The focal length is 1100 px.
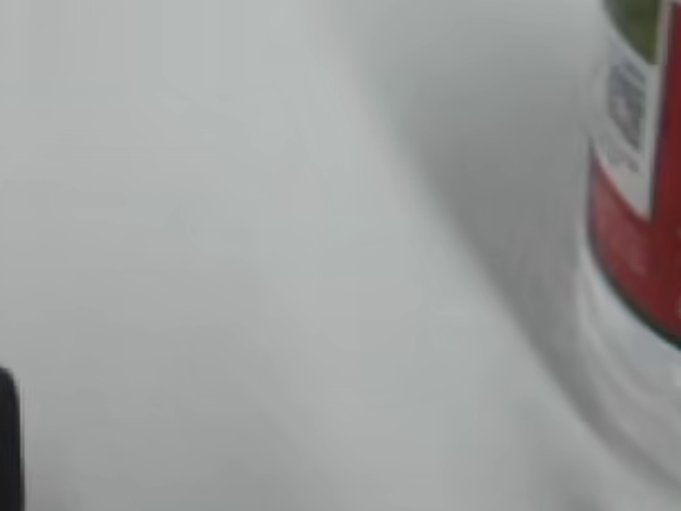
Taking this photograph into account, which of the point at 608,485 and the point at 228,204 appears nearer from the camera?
the point at 608,485

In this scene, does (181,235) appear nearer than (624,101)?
No

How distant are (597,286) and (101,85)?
143mm

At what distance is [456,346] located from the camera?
0.20 m

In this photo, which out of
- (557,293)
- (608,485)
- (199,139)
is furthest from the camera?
(199,139)

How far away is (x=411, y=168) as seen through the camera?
0.23 meters

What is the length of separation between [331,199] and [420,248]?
0.02 m

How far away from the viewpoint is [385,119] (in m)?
0.25

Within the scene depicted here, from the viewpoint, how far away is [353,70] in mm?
261

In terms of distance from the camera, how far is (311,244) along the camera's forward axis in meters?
0.22

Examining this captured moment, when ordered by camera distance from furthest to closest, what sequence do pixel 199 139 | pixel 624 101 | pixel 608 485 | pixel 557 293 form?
pixel 199 139, pixel 557 293, pixel 608 485, pixel 624 101

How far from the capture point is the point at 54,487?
18.2cm

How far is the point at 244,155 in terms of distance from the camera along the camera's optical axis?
240 millimetres

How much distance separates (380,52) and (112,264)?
89 mm

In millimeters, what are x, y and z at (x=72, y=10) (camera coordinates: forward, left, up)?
(291, 72, 66)

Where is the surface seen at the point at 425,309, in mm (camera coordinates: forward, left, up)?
(203, -16, -10)

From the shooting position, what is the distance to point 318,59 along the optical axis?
26.6cm

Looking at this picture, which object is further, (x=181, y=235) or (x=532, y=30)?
(x=532, y=30)

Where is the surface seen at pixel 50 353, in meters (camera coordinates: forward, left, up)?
(0.202, 0.052, -0.017)

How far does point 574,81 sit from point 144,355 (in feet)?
0.39

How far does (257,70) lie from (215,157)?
0.03 m

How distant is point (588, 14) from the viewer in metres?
0.27

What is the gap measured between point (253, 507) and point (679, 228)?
7.9 cm
